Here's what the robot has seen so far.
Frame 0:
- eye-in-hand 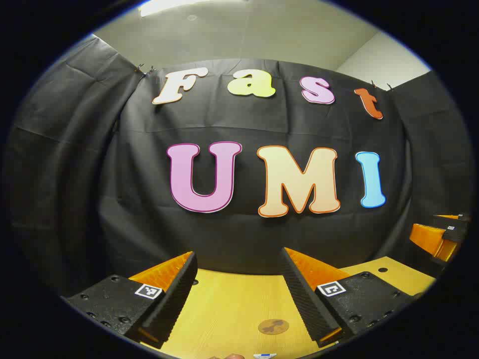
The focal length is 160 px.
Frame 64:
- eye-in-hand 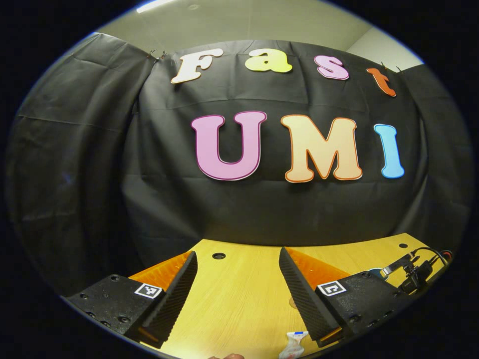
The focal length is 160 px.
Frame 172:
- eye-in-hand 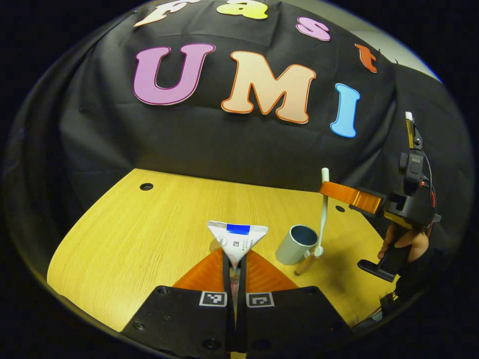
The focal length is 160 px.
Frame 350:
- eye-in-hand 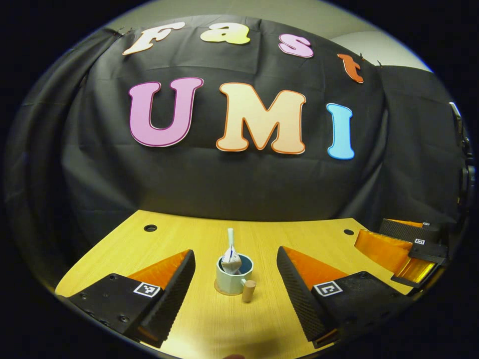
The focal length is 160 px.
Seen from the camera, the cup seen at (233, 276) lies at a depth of 9.7in.
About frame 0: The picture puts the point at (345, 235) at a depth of 21.0in.
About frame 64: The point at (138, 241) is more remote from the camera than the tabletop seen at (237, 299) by 13.3in.
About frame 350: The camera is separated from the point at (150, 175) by 21.9in.
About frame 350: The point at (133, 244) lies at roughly 15.2in from the camera.
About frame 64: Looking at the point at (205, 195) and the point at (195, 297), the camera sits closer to the point at (195, 297).
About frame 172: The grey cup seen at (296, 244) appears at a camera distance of 11.8in.
